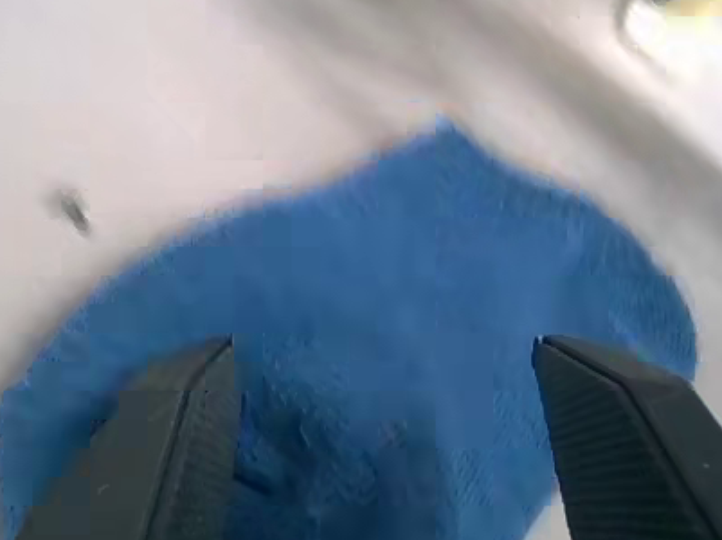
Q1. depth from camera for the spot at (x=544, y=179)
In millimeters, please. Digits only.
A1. 217

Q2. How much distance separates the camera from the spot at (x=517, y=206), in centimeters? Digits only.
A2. 18.8

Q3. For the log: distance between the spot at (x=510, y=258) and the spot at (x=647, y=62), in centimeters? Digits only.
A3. 22.9

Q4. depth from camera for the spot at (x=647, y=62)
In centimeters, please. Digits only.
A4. 35.3

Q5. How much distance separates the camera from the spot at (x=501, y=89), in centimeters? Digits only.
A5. 24.2

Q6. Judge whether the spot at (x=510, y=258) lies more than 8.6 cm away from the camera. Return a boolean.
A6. true

